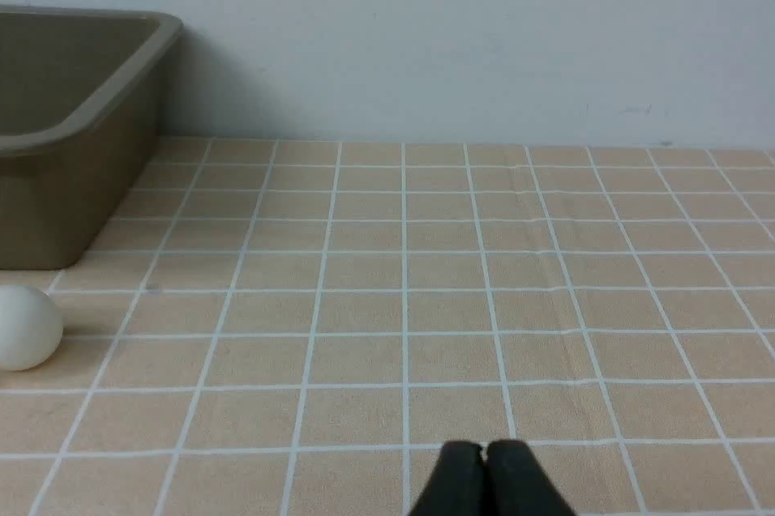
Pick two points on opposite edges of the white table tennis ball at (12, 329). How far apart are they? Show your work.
Actual size ≈ 3.9 cm
Endpoints: (12, 285), (12, 370)
Apparent size = 370 − 285 = 85 px
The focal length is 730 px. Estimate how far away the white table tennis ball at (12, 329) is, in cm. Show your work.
Distance from the camera = focal length × actual size ÷ apparent size = 730 × 3.9 ÷ 85 = 33.5 cm
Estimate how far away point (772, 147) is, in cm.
59.0
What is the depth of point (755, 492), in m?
0.310
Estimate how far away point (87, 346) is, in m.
0.365
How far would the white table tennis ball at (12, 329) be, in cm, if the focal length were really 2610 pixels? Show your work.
Distance from the camera = focal length × actual size ÷ apparent size = 2610 × 3.9 ÷ 85 = 119.8 cm
